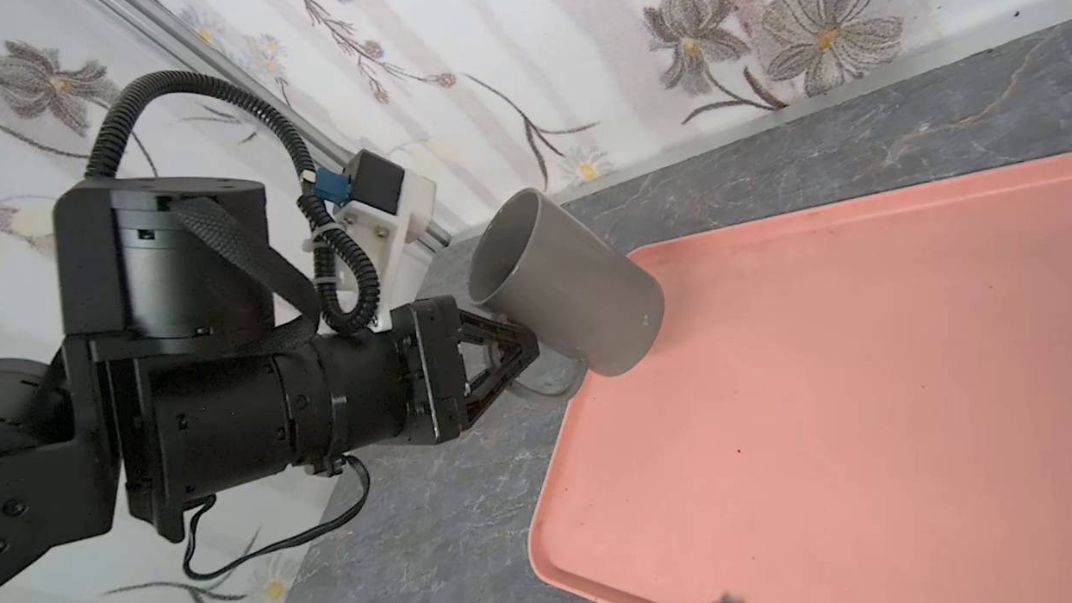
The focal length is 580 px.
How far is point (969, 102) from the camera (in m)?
0.378
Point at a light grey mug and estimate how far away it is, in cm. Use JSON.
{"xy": [547, 274], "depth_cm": 35.0}
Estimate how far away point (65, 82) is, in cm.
62.3
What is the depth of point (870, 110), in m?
0.431
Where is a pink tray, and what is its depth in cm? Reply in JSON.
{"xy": [961, 428], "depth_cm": 28.9}
